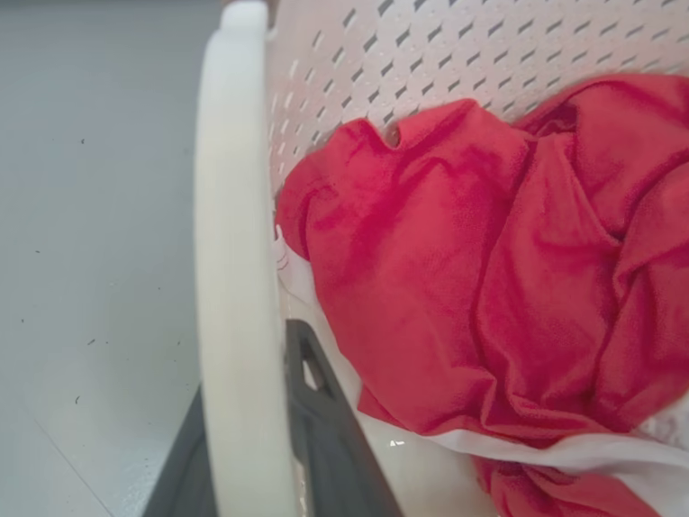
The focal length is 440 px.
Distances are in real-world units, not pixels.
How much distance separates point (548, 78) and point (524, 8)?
4.1 centimetres

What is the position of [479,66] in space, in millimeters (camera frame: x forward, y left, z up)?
(177, -50, 73)

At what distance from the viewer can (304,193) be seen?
17.2 centimetres

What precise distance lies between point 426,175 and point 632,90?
0.295ft

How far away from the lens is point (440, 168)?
7.35 inches

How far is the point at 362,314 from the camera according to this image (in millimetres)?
174

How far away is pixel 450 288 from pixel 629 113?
0.322 feet

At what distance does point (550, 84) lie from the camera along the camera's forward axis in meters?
0.196

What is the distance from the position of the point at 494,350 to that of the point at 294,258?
0.281 feet

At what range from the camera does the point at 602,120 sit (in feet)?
0.625

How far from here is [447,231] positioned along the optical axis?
186 millimetres

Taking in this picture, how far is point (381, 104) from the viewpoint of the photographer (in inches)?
6.90

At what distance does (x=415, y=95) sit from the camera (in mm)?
179

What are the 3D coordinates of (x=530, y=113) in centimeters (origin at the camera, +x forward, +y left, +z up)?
(20.5, -7.9, 6.3)

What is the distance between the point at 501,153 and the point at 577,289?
0.061 meters

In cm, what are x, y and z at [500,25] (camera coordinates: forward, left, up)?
(16.3, -5.3, 8.1)

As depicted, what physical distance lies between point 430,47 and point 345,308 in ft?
0.328

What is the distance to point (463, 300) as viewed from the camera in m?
0.188
